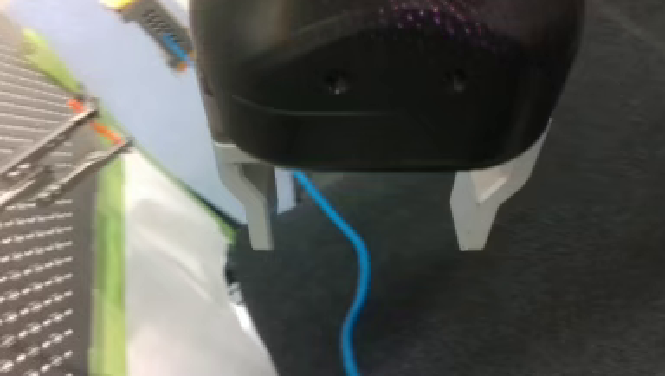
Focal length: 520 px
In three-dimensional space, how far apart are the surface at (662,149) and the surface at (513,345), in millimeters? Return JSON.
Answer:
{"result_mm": 336}
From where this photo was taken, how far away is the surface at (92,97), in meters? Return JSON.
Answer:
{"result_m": 0.728}
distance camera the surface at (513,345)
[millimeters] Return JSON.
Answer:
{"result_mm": 685}
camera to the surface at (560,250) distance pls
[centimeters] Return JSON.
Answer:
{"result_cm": 72.9}
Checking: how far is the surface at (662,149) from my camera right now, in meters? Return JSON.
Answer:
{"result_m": 0.725}
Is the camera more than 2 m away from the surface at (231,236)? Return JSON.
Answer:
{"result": false}
